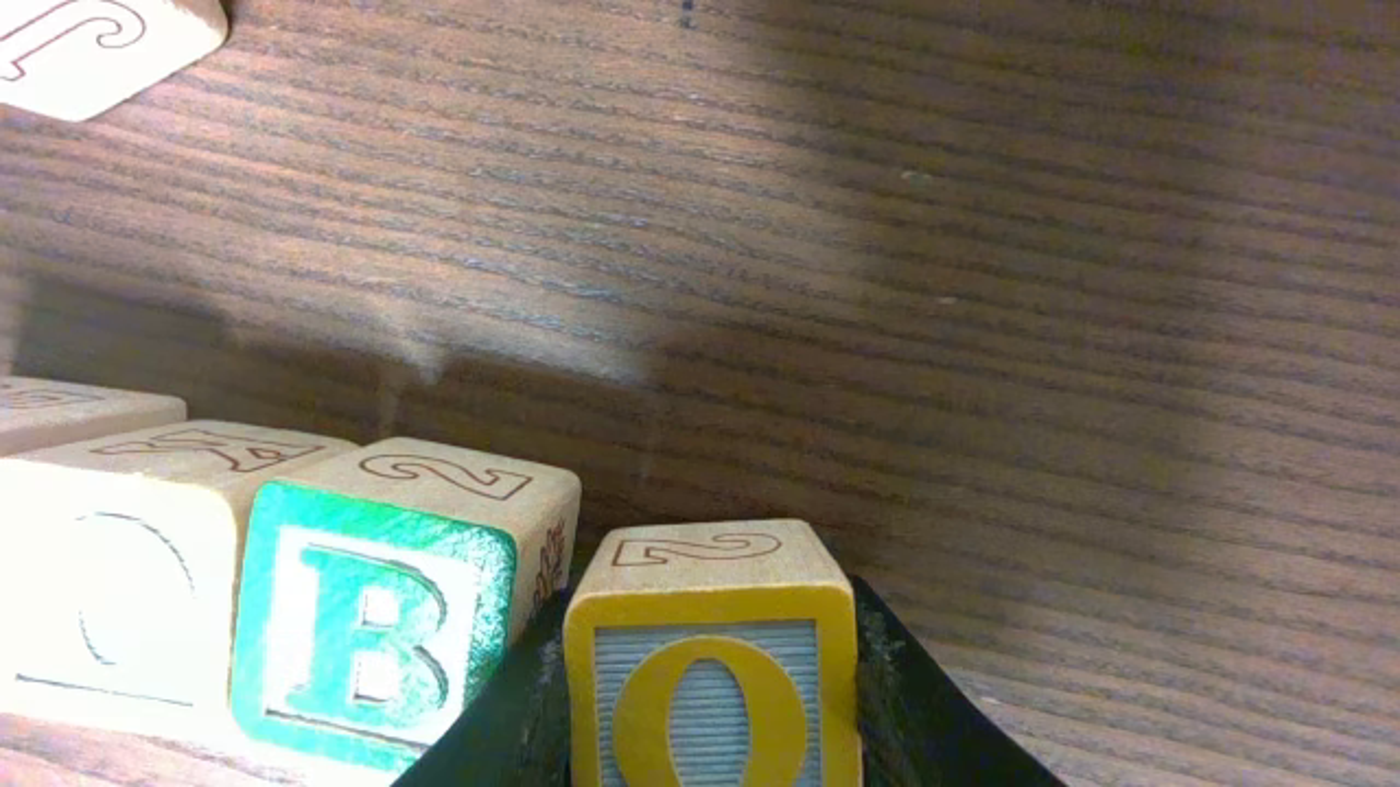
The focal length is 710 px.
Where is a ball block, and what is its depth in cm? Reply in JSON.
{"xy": [123, 517], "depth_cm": 7.7}
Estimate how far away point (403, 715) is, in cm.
7.7
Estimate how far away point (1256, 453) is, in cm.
9.7
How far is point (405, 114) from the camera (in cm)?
10.0
